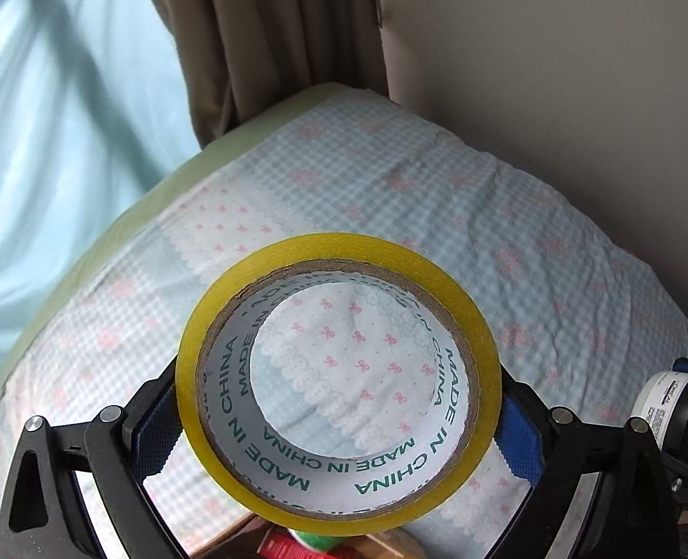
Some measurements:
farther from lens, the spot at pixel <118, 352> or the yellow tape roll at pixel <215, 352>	spot at pixel <118, 352>
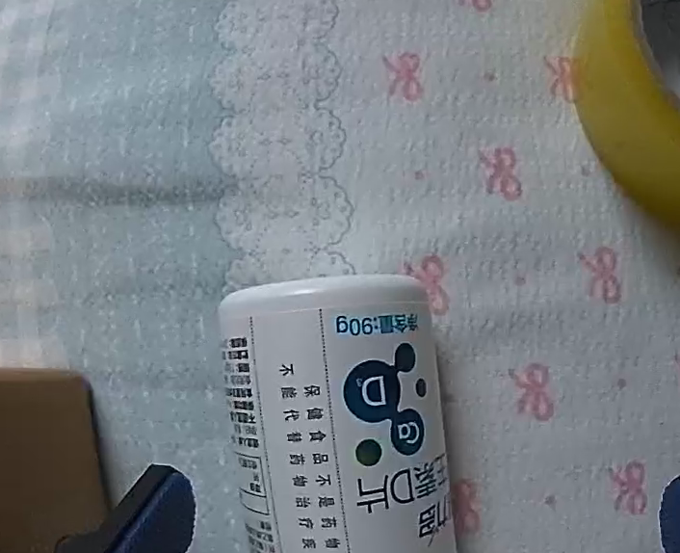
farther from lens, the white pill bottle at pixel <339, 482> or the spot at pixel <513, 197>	spot at pixel <513, 197>
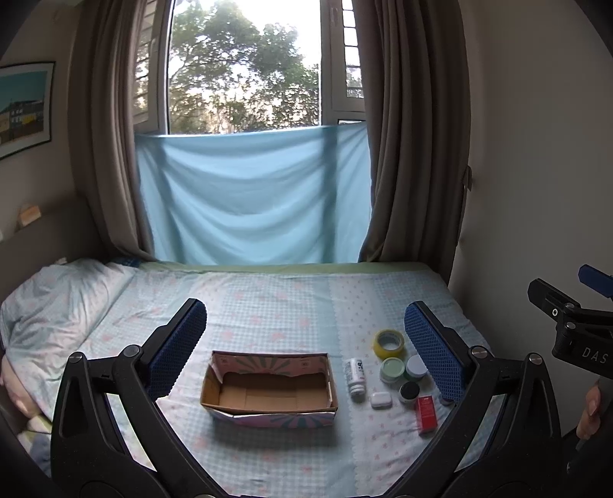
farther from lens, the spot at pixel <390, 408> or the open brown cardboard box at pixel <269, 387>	open brown cardboard box at pixel <269, 387>
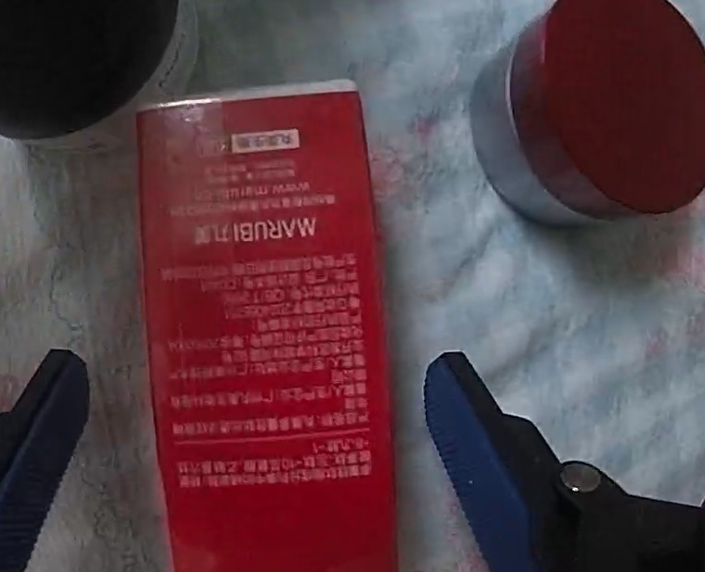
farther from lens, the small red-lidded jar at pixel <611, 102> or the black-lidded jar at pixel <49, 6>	small red-lidded jar
